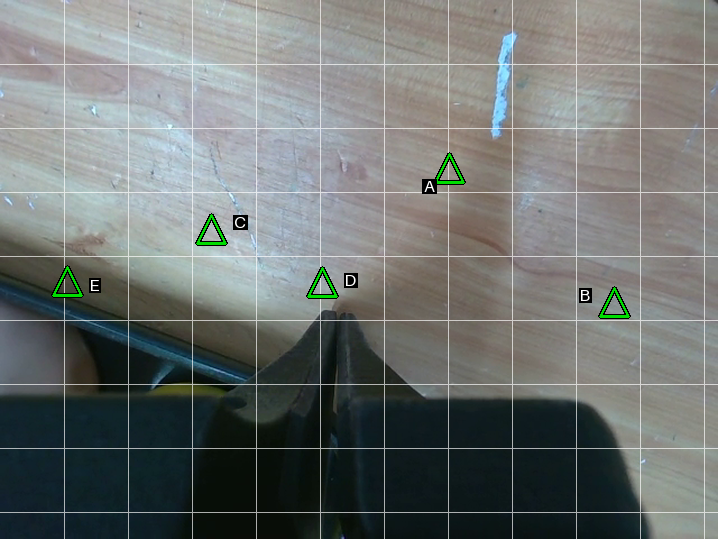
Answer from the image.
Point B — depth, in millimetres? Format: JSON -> {"value_mm": 127}
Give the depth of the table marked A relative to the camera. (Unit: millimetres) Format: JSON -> {"value_mm": 126}
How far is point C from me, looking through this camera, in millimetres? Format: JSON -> {"value_mm": 152}
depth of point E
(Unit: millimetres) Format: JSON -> {"value_mm": 176}
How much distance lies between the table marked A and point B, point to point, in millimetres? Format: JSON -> {"value_mm": 62}
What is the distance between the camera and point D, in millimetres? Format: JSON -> {"value_mm": 148}
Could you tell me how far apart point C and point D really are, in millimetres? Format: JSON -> {"value_mm": 43}
